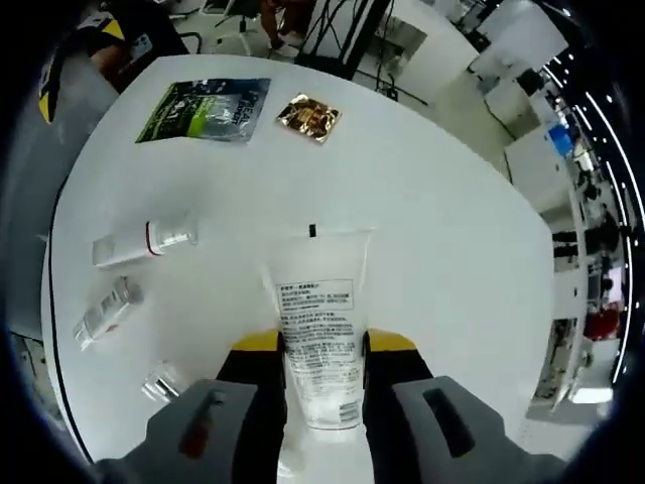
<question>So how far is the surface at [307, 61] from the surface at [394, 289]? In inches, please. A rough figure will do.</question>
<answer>Just about 62 in.</answer>
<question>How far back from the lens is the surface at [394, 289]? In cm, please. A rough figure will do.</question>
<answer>Looks like 20 cm.</answer>
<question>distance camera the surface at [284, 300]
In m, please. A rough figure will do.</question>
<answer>That's 0.10 m.</answer>
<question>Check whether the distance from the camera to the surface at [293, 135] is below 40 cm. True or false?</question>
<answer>True.</answer>
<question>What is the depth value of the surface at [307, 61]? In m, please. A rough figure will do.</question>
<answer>About 1.09 m from the camera.</answer>
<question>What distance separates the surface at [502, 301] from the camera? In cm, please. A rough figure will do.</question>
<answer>It's 25 cm away.</answer>
